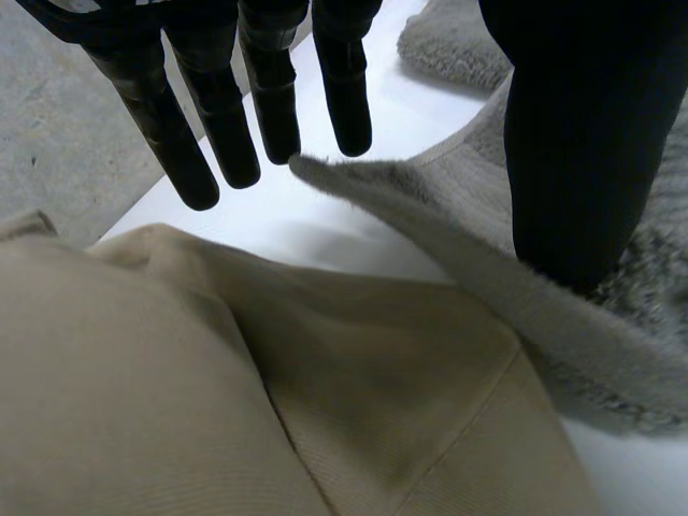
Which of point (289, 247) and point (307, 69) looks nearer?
point (289, 247)

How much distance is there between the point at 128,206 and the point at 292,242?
30.7 centimetres

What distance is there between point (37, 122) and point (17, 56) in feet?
0.201

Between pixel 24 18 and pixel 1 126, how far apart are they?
0.107 m

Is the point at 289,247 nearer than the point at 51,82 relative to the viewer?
Yes

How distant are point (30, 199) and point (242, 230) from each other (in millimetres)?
282

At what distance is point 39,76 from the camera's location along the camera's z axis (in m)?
0.426

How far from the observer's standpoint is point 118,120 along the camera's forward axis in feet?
1.566

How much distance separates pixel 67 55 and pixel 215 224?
0.903 feet

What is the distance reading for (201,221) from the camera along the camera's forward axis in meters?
0.363

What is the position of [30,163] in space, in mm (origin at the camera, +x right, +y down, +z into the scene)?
(-328, -102, 436)

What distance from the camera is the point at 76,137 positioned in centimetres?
45.6

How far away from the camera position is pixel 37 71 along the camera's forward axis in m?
0.424

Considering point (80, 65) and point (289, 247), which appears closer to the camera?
point (289, 247)

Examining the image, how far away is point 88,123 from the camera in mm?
460

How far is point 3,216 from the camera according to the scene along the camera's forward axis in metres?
0.431

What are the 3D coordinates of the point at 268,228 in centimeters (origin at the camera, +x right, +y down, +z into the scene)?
(-5.7, -2.5, 31.3)

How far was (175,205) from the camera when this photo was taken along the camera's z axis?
0.424 m

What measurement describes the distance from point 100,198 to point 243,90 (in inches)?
8.89

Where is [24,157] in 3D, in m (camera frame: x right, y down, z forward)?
(-0.331, -0.108, 0.432)

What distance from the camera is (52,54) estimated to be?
42.9cm
